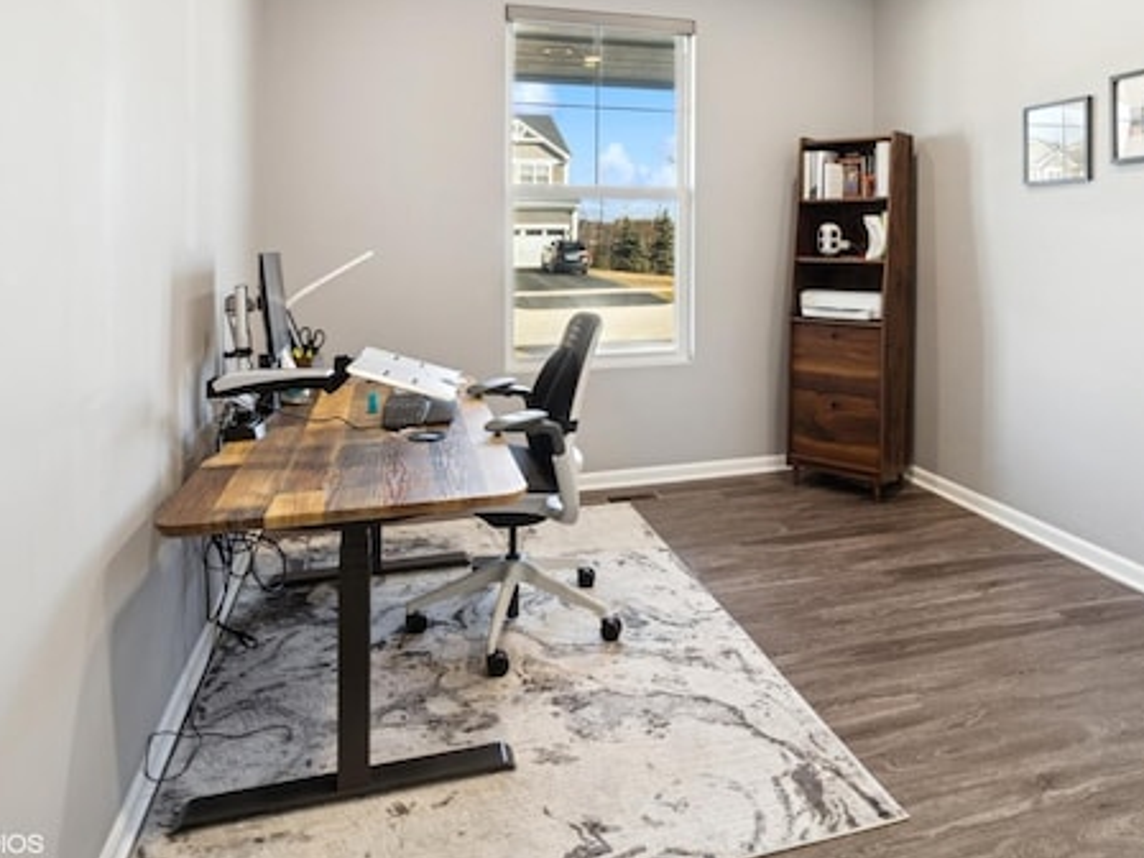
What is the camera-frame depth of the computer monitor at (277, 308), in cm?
270.1
